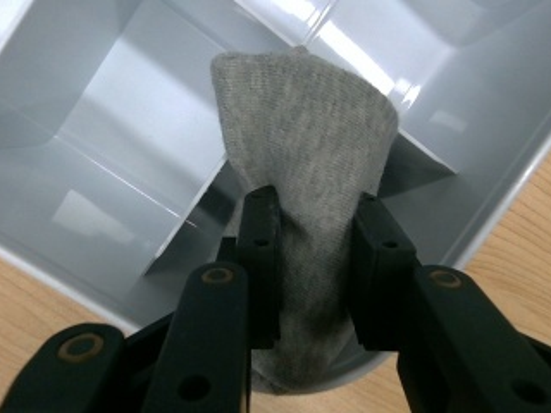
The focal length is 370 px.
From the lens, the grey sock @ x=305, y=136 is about 89 millimeters away.
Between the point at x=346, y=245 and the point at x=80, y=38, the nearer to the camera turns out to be the point at x=346, y=245.
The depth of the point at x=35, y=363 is 55 millimeters.
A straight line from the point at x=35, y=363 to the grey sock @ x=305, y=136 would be 68 millimeters long.
